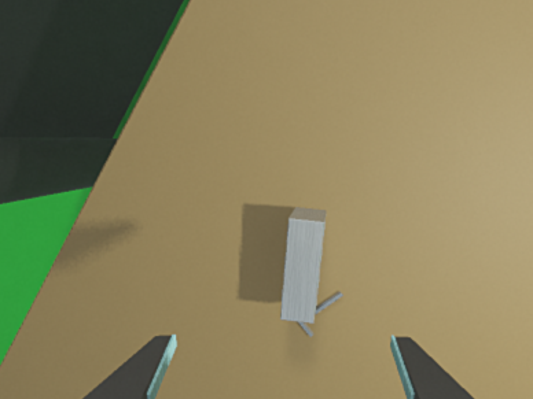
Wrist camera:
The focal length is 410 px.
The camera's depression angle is 77°.
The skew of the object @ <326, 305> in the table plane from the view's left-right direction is 39°.
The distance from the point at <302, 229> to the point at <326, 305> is 0.09 meters.
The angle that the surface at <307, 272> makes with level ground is 0°.
